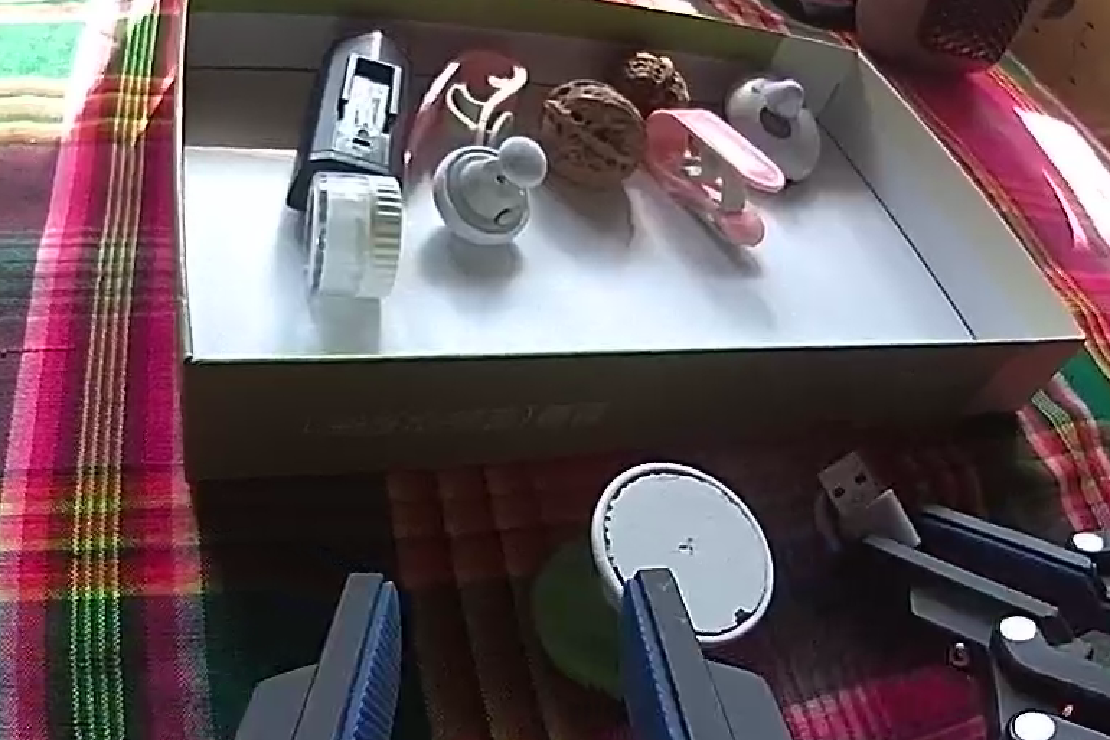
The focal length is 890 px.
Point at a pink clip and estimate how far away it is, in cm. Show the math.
Location: (702, 156)
Edges: (682, 204), (741, 134)
Size in pixels = sqrt((741 - 682)**2 + (204 - 134)**2) = 92 px
Real size ~ 2.7 cm
Depth = focal length * real size / size in pixels = 890 * 2.7 / 92 = 26.1 cm
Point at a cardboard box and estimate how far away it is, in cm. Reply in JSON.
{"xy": [885, 299], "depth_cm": 26.4}
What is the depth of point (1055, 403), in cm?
25.7
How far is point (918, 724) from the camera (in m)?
0.17
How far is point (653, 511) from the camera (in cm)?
14.6
